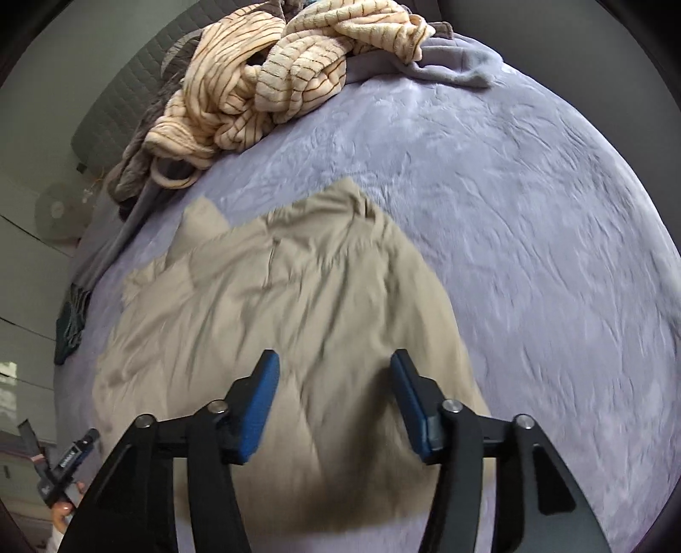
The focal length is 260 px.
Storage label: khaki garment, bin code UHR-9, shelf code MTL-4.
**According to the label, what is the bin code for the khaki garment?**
The bin code for the khaki garment is UHR-9.

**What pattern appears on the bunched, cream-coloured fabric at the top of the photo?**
Stripes

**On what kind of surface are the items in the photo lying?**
The items are lying on a bed with a pale lavender cover.

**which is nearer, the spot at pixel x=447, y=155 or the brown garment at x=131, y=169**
The spot at pixel x=447, y=155

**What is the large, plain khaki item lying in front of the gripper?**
A khaki garment

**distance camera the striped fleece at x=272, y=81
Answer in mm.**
281 mm

